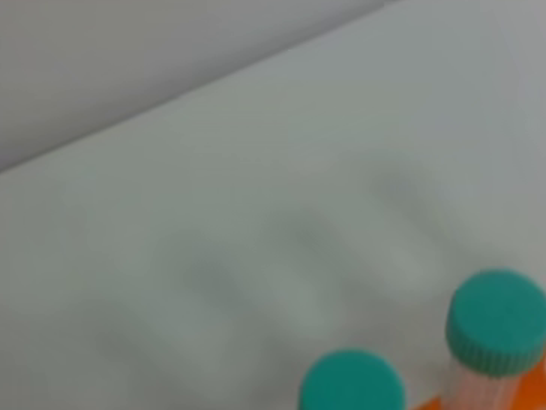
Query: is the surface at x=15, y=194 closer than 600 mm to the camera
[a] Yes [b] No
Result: a
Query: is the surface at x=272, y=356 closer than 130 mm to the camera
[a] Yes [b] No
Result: b
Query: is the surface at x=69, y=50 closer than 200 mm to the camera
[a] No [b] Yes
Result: a
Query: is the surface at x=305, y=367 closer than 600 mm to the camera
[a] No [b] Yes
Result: b
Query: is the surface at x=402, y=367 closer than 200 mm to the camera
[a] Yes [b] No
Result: b
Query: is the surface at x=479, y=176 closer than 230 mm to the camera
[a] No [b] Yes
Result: a
